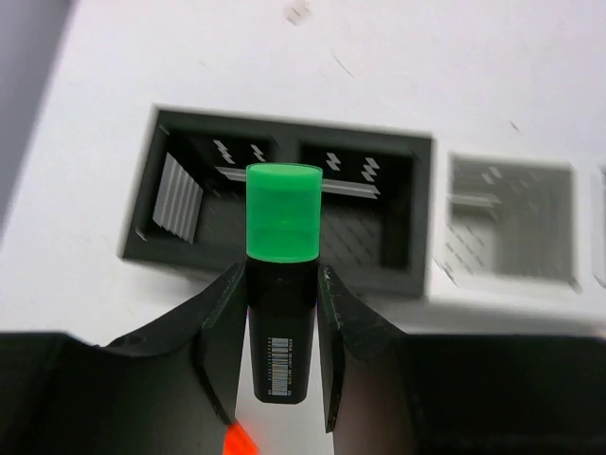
> Give me the depth of the point at (419, 195).
approx. 229 mm
> Give me the depth of the point at (169, 87).
approx. 405 mm
> Give me the depth of the point at (543, 41).
approx. 394 mm
> Give me the depth of the point at (446, 345).
approx. 34 mm
